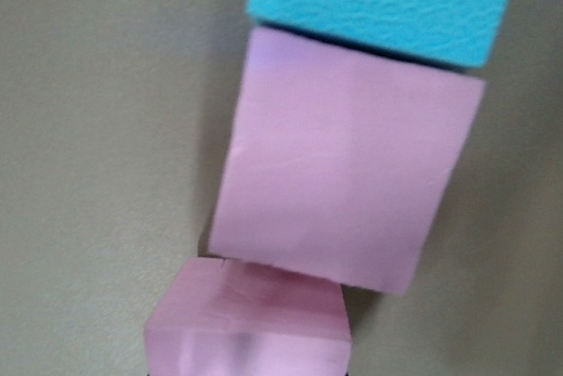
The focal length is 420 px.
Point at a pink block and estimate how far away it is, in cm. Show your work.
Pixel: (349, 138)
Endpoints: (315, 276), (369, 54)
Apparent size = √((369 - 315)² + (276 - 54)²) = 228 px
True size ≈ 6.0 cm
Distance from the camera = focal length · true size / apparent size = 420 · 6.0 / 228 = 11.1 cm
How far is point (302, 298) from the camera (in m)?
0.144
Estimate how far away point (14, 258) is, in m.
0.184
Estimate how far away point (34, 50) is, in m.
0.153
